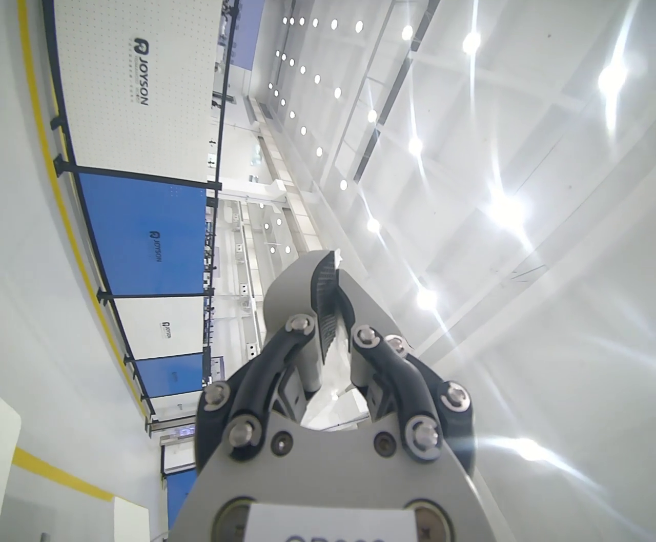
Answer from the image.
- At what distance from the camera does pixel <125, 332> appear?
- 9.9 feet.
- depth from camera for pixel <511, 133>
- 15.2 feet.
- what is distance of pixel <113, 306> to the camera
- 8.8 feet.
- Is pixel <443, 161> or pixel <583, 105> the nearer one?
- Pixel <583, 105>.
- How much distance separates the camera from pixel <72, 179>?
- 5.8 feet.
